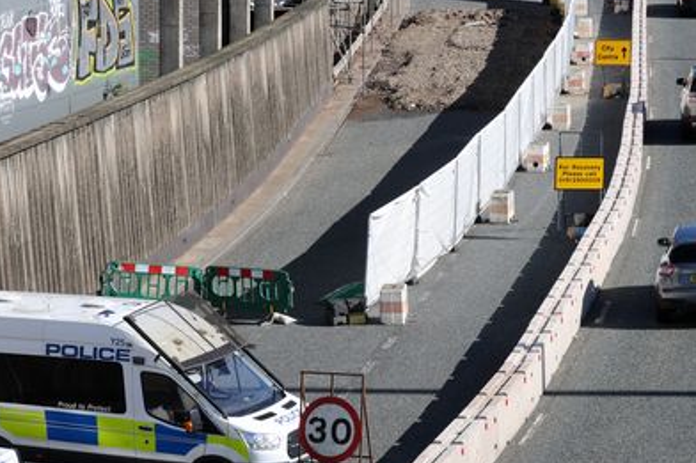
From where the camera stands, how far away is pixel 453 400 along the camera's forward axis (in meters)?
31.3

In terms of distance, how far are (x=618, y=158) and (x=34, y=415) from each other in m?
23.1

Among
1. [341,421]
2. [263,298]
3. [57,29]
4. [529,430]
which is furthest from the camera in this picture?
[57,29]

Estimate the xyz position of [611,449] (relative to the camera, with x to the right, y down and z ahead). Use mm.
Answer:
(3667, 3038, 28515)

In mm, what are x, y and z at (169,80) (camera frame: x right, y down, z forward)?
(-3556, -3009, 41164)

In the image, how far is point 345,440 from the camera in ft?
76.1

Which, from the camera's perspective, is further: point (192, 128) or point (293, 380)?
point (192, 128)

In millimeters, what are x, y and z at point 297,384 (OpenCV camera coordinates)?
(-782, 2361, 31821)

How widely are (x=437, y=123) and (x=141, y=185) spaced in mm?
18760

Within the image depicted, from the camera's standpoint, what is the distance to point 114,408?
86.6ft

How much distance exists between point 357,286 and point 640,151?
14.2 m

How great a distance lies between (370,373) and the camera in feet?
108

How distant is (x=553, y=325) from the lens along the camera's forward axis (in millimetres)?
32822

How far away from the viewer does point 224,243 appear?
42.4 m

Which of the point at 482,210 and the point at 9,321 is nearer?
the point at 9,321

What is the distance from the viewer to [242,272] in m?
35.8

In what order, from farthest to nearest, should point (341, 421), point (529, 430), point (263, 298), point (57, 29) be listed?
point (57, 29), point (263, 298), point (529, 430), point (341, 421)

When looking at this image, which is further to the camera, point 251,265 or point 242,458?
point 251,265

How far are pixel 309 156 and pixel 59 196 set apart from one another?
58.1 feet

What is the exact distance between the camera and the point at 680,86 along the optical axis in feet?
188

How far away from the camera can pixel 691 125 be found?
51515mm

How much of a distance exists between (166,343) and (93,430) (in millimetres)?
1447

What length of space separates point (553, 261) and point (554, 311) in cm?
718
